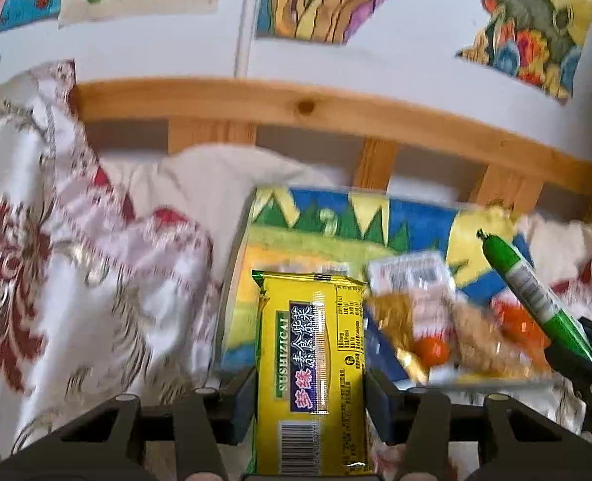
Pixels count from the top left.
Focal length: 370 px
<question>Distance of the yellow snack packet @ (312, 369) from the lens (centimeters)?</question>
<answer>about 14.3 cm</answer>
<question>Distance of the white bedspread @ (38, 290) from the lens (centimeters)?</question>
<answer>about 26.5 cm</answer>
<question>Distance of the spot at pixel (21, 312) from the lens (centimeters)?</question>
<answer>about 23.0 cm</answer>
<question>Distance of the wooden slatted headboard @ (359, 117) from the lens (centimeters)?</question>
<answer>about 45.5 cm</answer>
